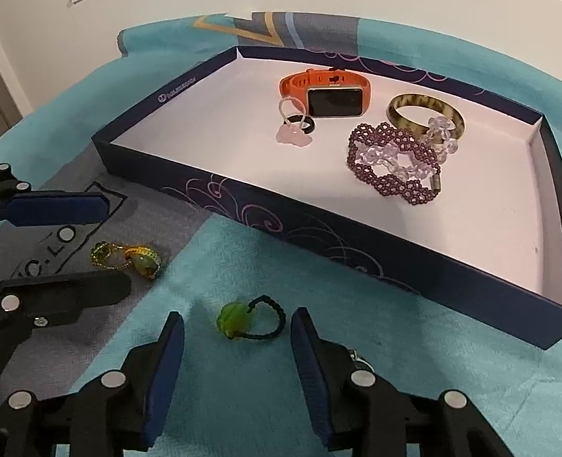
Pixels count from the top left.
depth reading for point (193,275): 5.8 inches.
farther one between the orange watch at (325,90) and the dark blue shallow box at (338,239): The orange watch.
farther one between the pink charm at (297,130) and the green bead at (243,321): The pink charm.
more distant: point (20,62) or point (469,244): Point (20,62).
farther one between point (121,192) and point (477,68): Point (477,68).
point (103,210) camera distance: 5.8 inches.
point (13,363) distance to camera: 4.4 inches.
